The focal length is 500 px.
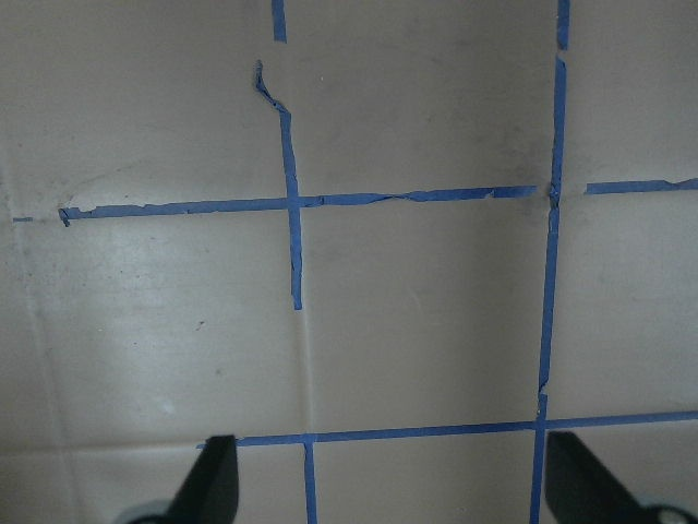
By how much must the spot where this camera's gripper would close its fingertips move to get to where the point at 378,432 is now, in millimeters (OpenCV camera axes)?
(13, 117, 354)

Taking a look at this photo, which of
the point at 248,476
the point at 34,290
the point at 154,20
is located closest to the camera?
the point at 154,20

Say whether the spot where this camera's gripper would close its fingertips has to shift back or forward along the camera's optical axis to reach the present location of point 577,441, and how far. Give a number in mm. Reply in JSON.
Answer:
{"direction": "back", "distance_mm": 22}

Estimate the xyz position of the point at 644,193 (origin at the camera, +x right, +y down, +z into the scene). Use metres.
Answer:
(0.266, -0.060, 0.464)

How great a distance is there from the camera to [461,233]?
18.35 inches

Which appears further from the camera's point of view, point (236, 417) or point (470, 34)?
point (236, 417)

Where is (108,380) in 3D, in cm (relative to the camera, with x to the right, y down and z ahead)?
(-24.0, 11.8, 48.9)

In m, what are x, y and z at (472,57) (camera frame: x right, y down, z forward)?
(0.100, -0.172, 0.430)

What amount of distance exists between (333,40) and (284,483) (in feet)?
1.415

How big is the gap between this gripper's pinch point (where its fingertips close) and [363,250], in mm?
315

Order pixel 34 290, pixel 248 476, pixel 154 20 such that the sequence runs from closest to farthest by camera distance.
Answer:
1. pixel 154 20
2. pixel 34 290
3. pixel 248 476

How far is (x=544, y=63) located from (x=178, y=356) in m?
0.427

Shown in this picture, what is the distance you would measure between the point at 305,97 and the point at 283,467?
1.199ft

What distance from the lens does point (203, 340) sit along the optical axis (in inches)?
18.99

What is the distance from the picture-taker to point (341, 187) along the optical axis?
45.2 centimetres

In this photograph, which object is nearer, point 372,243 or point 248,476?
point 372,243

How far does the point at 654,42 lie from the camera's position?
0.432 meters

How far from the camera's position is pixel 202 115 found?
43.3 centimetres

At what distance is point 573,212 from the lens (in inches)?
18.31

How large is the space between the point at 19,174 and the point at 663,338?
2.046ft

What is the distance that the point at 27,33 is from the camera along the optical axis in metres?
0.413

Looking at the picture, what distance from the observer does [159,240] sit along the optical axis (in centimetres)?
45.8

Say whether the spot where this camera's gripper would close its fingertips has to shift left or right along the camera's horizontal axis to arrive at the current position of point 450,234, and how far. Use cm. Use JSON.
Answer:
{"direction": "right", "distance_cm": 7.7}

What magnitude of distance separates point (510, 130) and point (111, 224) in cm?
36.6

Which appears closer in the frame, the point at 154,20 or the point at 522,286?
the point at 154,20

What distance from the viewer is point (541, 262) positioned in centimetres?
47.6

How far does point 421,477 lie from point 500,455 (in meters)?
0.085
